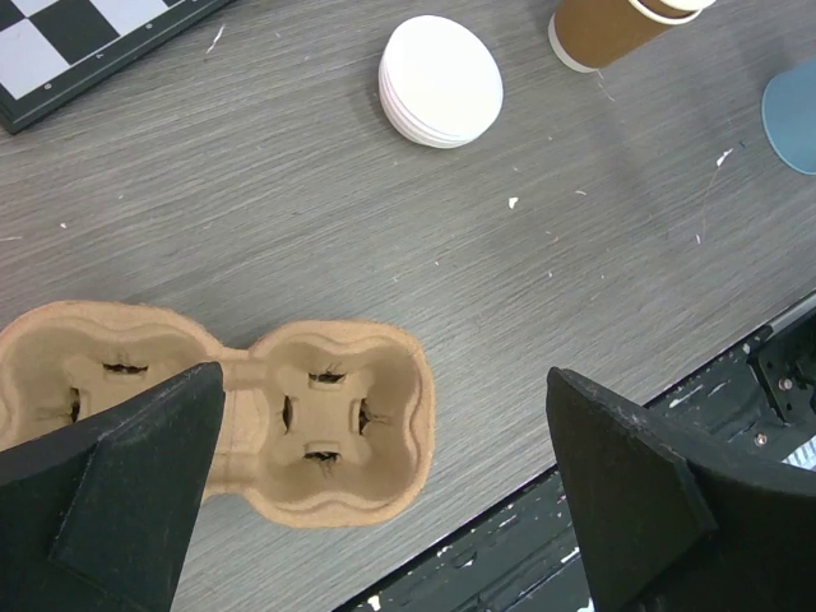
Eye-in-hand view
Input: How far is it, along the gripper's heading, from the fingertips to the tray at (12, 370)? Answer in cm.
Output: 5.1
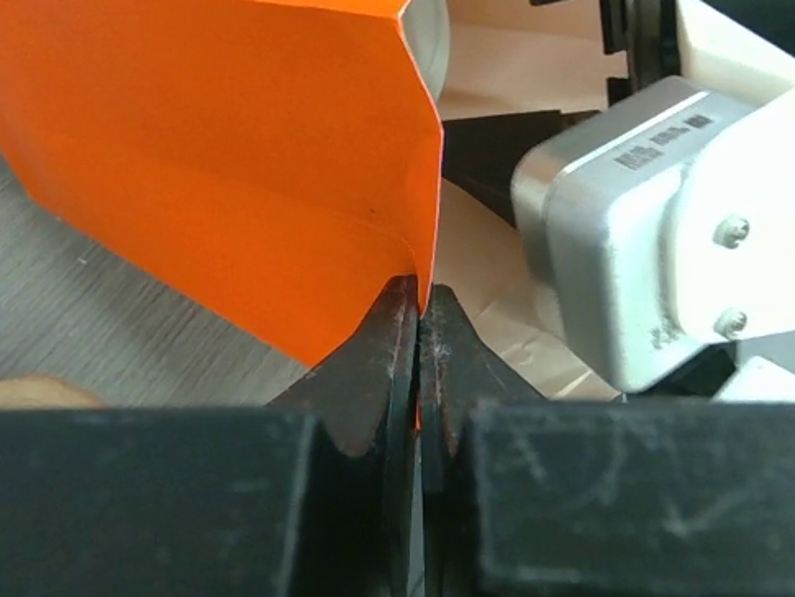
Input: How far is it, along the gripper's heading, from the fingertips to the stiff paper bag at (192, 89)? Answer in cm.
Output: 3.6
